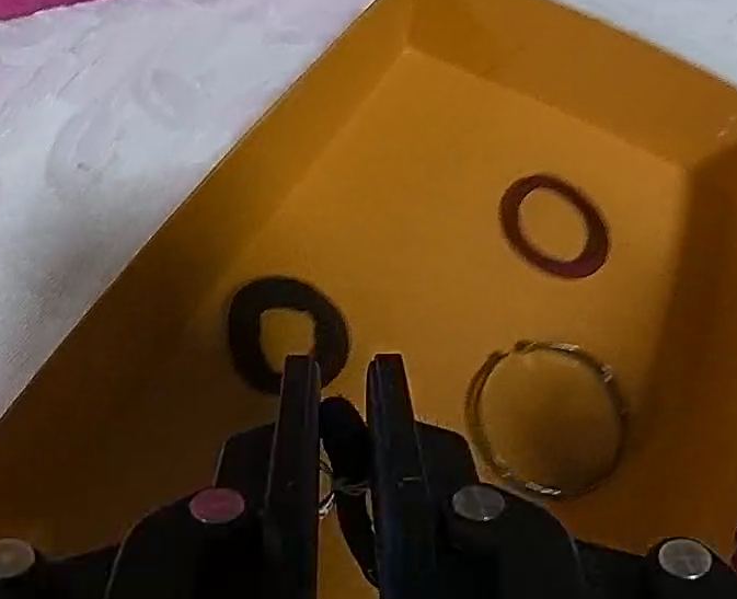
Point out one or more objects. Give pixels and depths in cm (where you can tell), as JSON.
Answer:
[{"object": "white bedspread", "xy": [27, 163], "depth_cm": 27.2}, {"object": "metal bangle", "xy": [544, 421]}, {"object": "red-brown ring", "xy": [555, 226]}, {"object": "dark ring", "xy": [287, 330]}]

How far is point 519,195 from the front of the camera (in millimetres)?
292

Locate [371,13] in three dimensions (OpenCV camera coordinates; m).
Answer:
(0.002, -0.122, 0.271)

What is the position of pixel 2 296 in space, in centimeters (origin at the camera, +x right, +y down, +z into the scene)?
(-14.5, 0.3, 24.0)

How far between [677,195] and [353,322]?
18.3 cm

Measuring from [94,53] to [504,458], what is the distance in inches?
11.14

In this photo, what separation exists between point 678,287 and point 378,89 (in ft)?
0.569

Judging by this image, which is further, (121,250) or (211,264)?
(121,250)

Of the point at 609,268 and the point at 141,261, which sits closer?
the point at 141,261

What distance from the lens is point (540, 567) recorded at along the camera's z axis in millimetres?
71

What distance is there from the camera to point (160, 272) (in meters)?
0.206

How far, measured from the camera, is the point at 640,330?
0.265 m

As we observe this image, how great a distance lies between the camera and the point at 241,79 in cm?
32.7

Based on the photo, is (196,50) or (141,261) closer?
(141,261)

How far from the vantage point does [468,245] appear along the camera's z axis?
10.86 inches

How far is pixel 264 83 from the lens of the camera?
0.328 m

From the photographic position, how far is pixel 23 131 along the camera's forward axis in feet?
0.925
